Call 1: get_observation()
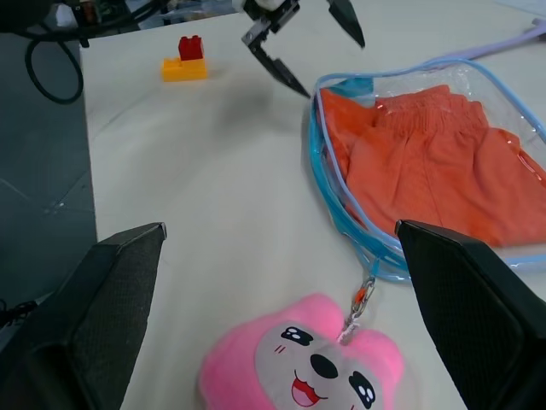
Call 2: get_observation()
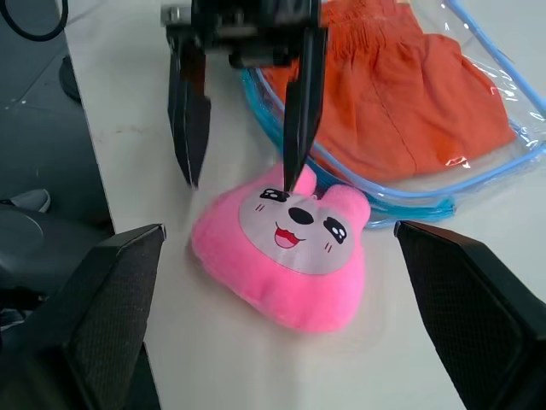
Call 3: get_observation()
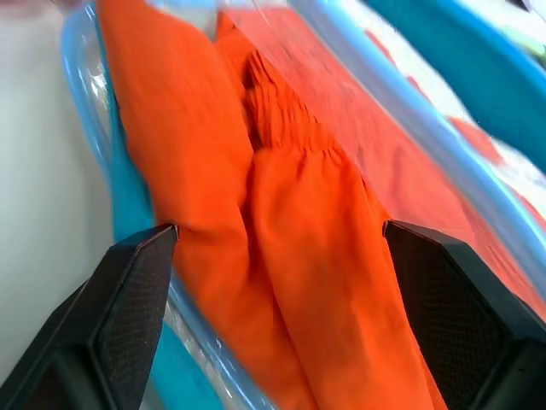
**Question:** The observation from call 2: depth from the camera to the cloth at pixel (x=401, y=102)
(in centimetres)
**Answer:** 26.8

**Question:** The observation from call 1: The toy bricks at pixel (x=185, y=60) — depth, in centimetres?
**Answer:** 44.2

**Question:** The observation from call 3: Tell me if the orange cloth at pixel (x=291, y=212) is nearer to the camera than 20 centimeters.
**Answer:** Yes

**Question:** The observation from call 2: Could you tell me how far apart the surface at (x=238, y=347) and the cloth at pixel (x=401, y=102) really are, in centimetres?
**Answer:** 21.8

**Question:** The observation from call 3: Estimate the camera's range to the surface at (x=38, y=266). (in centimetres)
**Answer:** 11.2

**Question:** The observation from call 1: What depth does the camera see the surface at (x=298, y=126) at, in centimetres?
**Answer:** 37.6

